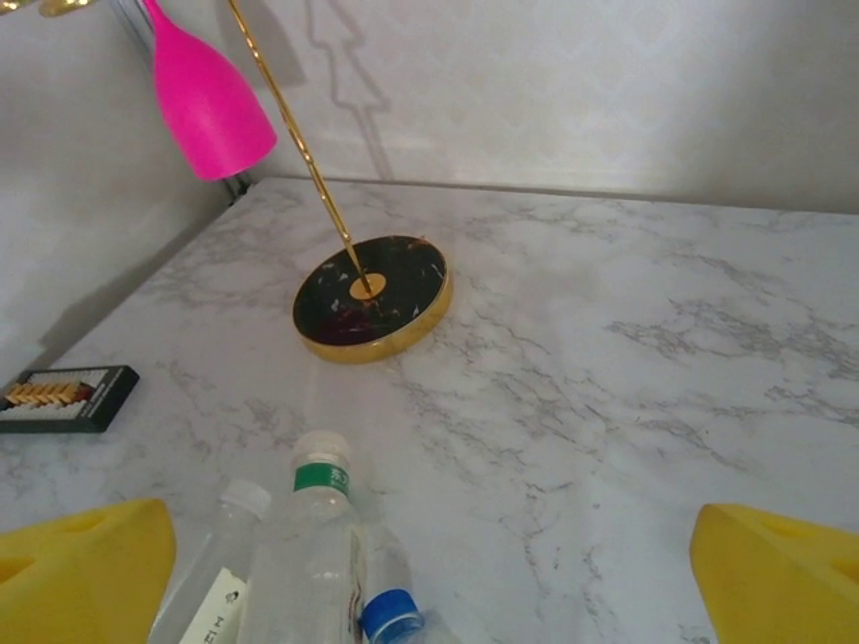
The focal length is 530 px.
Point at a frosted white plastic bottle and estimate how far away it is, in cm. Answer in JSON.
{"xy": [305, 584], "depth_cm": 27.3}
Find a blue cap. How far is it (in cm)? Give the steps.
Position in the image: (392, 607)
Opposite edges: (362, 619), (417, 607)
Size in pixels = sqrt((417 - 362)^2 + (619 - 607)^2) = 56 px
True size ≈ 3.0 cm
Depth = focal length * true size / size in pixels = 530 * 3.0 / 56 = 28.4 cm
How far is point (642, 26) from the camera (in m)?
0.411
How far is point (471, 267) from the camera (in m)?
0.506
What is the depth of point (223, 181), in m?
0.808
